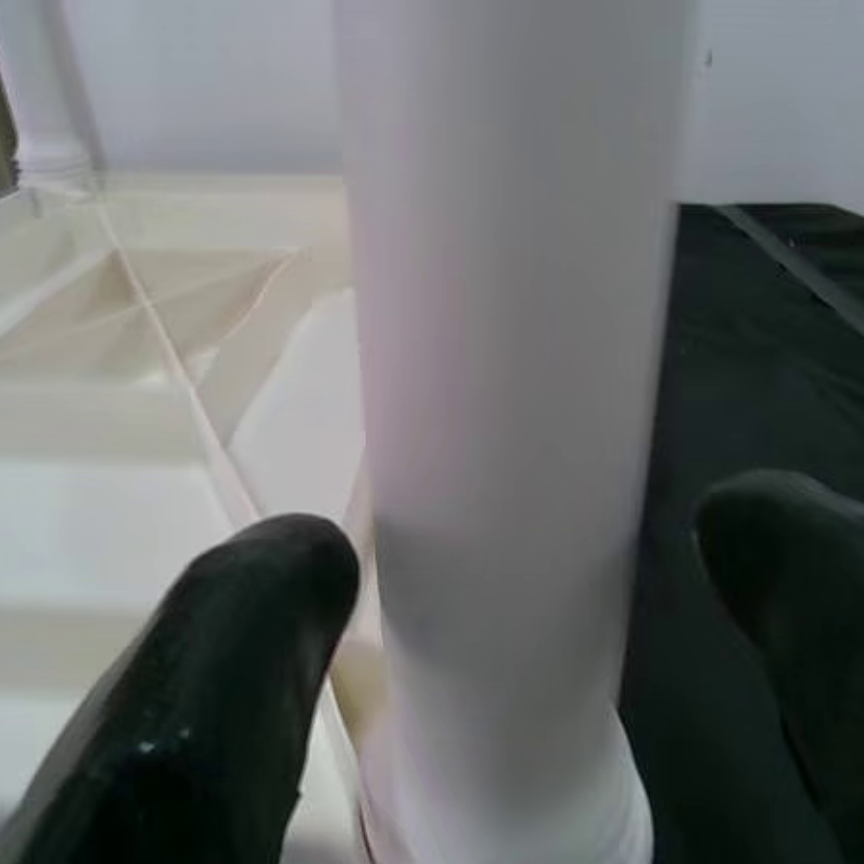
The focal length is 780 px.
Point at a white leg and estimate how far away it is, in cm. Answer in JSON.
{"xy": [52, 158], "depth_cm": 52.5}
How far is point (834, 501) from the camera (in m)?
0.08
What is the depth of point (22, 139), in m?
0.52
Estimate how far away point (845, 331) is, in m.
0.42
